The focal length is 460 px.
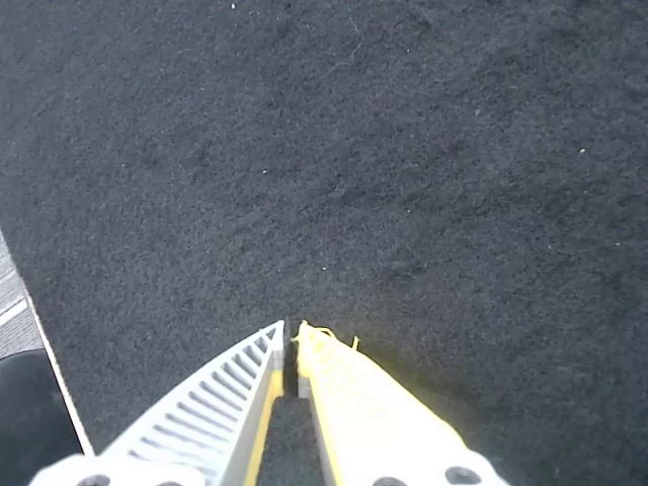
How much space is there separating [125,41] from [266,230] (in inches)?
5.33

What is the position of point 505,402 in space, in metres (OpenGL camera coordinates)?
(0.071, -0.060, -0.170)

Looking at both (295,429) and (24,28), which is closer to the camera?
(295,429)

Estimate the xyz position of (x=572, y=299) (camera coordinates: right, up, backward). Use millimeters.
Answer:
(95, -22, -170)

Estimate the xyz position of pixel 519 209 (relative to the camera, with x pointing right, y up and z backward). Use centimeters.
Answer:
(8.0, 1.1, -17.9)

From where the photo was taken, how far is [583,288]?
0.170 metres

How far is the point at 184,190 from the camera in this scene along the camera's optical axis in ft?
0.727

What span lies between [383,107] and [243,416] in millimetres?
147

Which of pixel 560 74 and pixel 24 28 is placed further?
pixel 24 28

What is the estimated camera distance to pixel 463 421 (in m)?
0.173

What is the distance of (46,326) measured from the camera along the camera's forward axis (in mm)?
231

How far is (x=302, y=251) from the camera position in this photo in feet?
0.657

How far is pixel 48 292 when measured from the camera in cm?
23.4

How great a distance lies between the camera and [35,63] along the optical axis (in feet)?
0.862

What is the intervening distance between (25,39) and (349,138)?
0.208m

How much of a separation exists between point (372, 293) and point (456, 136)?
7.3cm

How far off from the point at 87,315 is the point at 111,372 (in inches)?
1.21

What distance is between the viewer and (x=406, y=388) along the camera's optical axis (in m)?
0.181

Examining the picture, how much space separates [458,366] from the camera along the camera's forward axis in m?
0.176

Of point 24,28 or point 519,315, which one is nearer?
point 519,315

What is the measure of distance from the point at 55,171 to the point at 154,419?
19.9 cm
